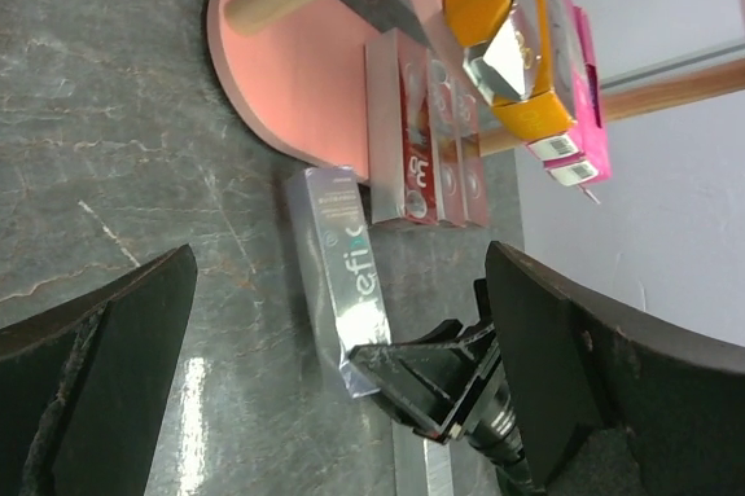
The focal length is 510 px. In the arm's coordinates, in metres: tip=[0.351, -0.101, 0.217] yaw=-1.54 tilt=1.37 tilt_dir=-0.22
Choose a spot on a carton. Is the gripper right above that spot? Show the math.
Carton: at (338, 271)
Spot straight below the gripper: (47, 317)
Offset right in the image ~ 0.169 m
Offset up in the image ~ 0.046 m
Image right, in the arm's axes = (cos(yaw), sin(yaw)) = (cos(-1.54), sin(-1.54)) = (0.031, -1.000)
Image up, in the arm's axes = (-sin(yaw), cos(yaw)) = (1.000, 0.031)
Move = offset right * image right + offset up * image up = 0.169 * (0.031, -1.000) + 0.046 * (1.000, 0.031) = (0.051, -0.168) m
New position = tip + move = (0.351, -0.101) + (0.051, -0.168) = (0.402, -0.269) m
Distance to move = sqrt(0.051**2 + (-0.168)**2) = 0.176 m
Lined up (within 0.02 m)? 0.176 >= 0.02, so no
